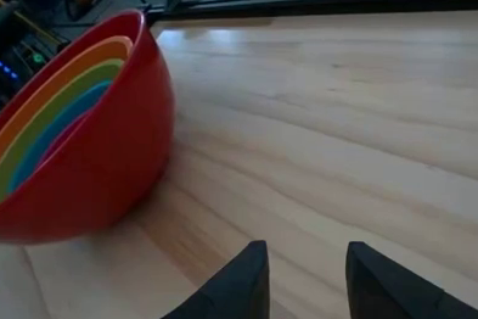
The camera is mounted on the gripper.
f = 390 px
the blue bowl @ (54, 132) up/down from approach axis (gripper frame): 3.5 centimeters down
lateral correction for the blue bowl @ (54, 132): left
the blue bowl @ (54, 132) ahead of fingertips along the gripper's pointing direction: 32.3 centimeters
